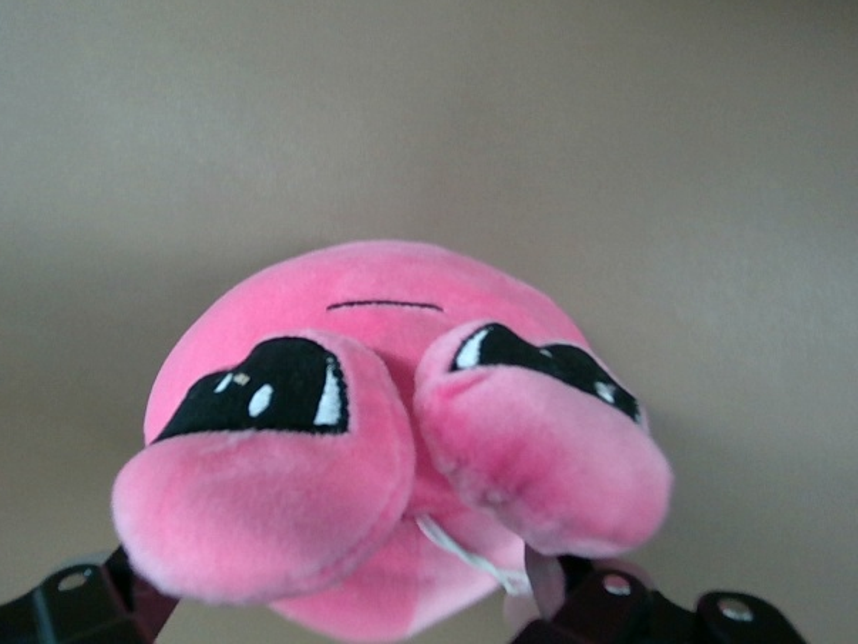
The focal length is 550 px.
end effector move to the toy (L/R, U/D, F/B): 0.005 m to the right; 0.046 m up; 0.049 m back
